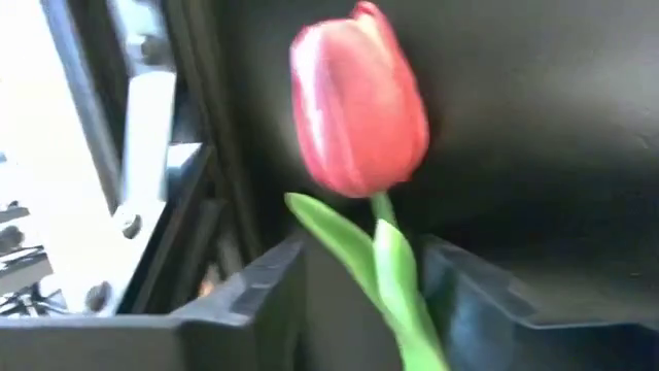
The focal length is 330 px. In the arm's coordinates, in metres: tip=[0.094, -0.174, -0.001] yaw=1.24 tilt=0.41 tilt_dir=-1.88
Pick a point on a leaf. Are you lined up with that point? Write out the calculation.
Leaf: pixel (335, 232)
Where the gripper would land: (363, 246)
Error right in the image ≈ -0.010 m
Error up in the image ≈ 0.004 m
Image right, in the arm's axes = (cos(yaw), sin(yaw)) = (cos(1.24), sin(1.24)) = (0.325, 0.946)
Image up, in the arm's axes = (-sin(yaw), cos(yaw)) = (-0.946, 0.325)
Move = error right × image right + error up × image up = -0.010 × (0.325, 0.946) + 0.004 × (-0.946, 0.325) = (-0.007, -0.008) m
Target = tip + move = (0.094, -0.174) + (-0.007, -0.008) = (0.087, -0.182) m
Length of the move = √((-0.007)² + (-0.008)²) = 0.011 m
Lined up (within 0.02 m)? 0.011 < 0.02, so yes
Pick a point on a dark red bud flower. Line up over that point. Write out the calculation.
Dark red bud flower: pixel (358, 108)
Where the gripper would land: (363, 246)
Error right in the image ≈ 0.002 m
Error up in the image ≈ 0.046 m
Image right, in the arm's axes = (cos(yaw), sin(yaw)) = (cos(1.24), sin(1.24)) = (0.325, 0.946)
Image up, in the arm's axes = (-sin(yaw), cos(yaw)) = (-0.946, 0.325)
Move = error right × image right + error up × image up = 0.002 × (0.325, 0.946) + 0.046 × (-0.946, 0.325) = (-0.043, 0.017) m
Target = tip + move = (0.094, -0.174) + (-0.043, 0.017) = (0.051, -0.157) m
Length of the move = √((-0.043)² + 0.017²) = 0.046 m
Already lined up (within 0.02 m)? 0.046 ≥ 0.02, so no
